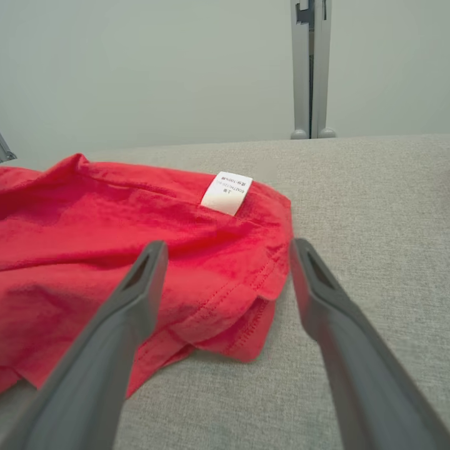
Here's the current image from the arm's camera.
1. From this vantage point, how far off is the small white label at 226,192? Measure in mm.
Approx. 221 mm
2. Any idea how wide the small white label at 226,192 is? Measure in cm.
Approx. 3 cm
